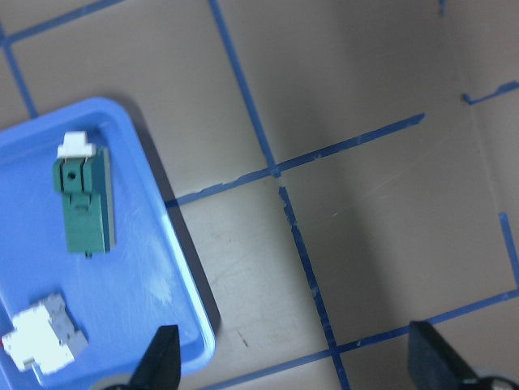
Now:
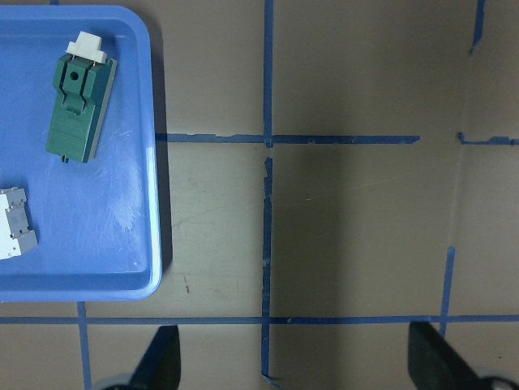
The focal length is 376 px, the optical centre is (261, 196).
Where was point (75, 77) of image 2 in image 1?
[73, 176]
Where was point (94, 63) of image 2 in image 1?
[86, 158]
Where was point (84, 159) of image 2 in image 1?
[106, 248]
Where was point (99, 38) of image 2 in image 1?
[83, 133]
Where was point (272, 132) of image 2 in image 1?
[276, 162]
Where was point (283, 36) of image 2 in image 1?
[254, 67]
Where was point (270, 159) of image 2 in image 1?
[283, 188]
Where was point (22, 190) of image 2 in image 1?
[58, 296]
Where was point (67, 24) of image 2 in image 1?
[51, 131]
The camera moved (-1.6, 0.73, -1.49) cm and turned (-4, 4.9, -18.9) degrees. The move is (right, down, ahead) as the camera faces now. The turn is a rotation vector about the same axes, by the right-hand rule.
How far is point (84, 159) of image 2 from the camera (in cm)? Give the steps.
In image 1: (106, 248)
Lens distortion: small
With the camera's turn undone = (106, 248) rotated by (4, -4.9, 18.9) degrees = (63, 163)
Parallax in x = 63 - 84 = -21 px
Pixels from centre = 63 - 261 = -198 px
Depth = (focal length * move right - pixels from centre * move ahead) / parallax = (376 * (-1.6) - (-198) * (-1.49)) / (-21) = (-601.6 - 295.02) / (-21) = -896.62 / (-21) = 42.7 cm
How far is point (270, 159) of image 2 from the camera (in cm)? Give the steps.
In image 1: (283, 188)
Lens distortion: small
With the camera's turn undone = (283, 188) rotated by (4, -4.9, 18.9) degrees = (257, 164)
Parallax in x = 257 - 270 = -13 px
Pixels from centre = 257 - 261 = -4 px
Depth = (focal length * move right - pixels from centre * move ahead) / parallax = (376 * (-1.6) - (-4) * (-1.49)) / (-13) = (-601.6 - 5.96) / (-13) = -607.56 / (-13) = 46.7 cm
